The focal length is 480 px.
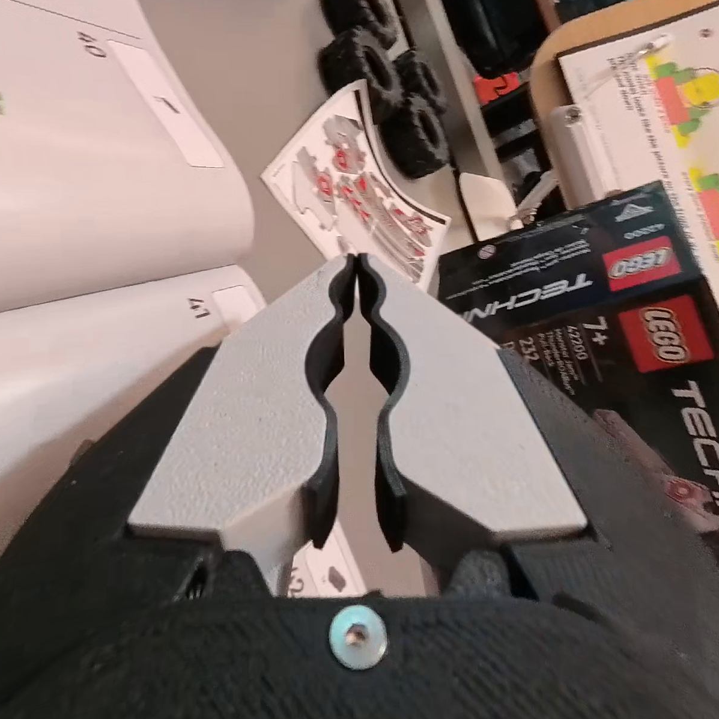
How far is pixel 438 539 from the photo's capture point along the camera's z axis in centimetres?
7.3

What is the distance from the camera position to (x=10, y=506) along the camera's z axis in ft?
0.360

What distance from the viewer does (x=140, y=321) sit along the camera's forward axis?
0.461 ft

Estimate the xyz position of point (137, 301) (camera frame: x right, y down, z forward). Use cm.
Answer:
(-6.5, -1.9, 14.1)

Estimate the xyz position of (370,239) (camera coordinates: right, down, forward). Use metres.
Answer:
(0.006, -0.070, 0.266)

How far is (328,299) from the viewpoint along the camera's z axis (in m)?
0.108

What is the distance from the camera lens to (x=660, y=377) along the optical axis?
226mm

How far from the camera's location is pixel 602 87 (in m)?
0.324

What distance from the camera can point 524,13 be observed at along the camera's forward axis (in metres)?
1.468

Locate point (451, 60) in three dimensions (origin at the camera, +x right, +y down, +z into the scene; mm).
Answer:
(105, -343, 510)

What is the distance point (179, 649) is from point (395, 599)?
0.074ft

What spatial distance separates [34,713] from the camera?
0.049m

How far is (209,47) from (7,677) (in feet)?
0.732

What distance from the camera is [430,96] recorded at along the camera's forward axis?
339mm
